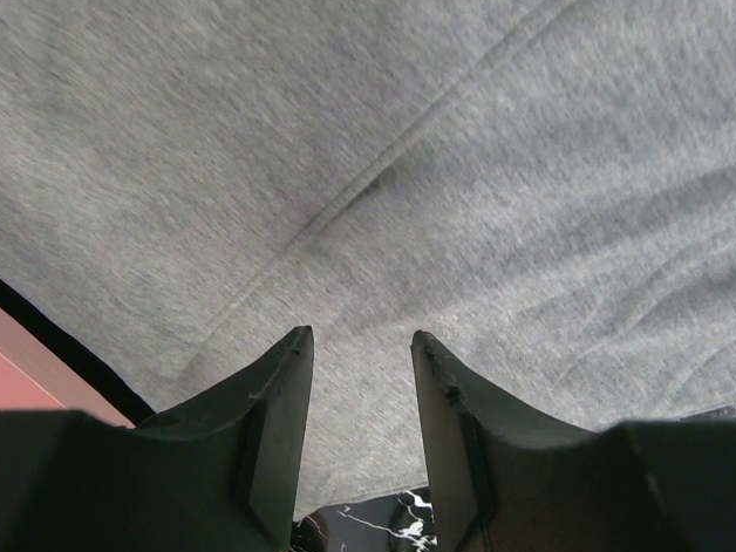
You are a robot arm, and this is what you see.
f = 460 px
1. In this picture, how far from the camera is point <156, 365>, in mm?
That's 224 mm.
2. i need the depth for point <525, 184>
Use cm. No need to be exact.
It's 15 cm away.
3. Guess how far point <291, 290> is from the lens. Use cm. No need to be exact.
Close to 18 cm.
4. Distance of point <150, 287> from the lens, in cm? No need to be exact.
It's roughly 20 cm from the lens.
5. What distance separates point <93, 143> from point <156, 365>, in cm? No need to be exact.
I'd say 11 cm.
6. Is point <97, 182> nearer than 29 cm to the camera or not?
yes
